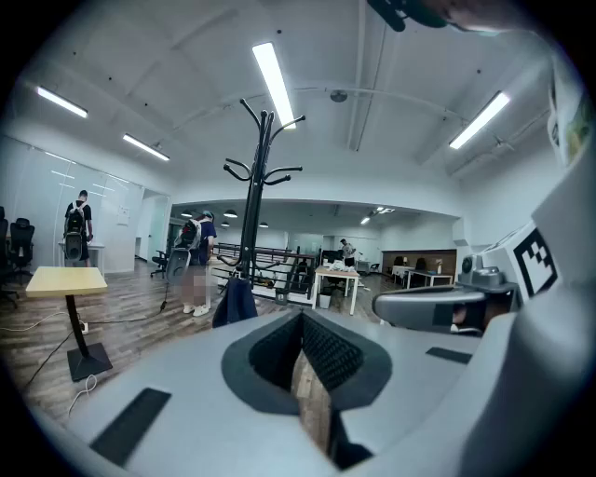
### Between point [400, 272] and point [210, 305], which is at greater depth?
Comparing how far point [400, 272] and point [210, 305] are from the camera, the farther is point [400, 272].

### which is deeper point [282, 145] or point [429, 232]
Seen from the camera, of point [282, 145] and point [429, 232] the further one is point [429, 232].

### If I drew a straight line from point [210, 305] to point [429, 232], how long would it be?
As the crow flies, point [210, 305] to point [429, 232] is 5.72 metres.

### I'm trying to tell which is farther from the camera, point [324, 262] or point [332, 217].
Looking at point [324, 262] and point [332, 217], the one further back is point [332, 217].

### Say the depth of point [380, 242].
Point [380, 242] sits 4.72 metres from the camera.

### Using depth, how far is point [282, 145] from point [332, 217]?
The distance separating point [282, 145] and point [332, 217] is roughly 2.88 metres.

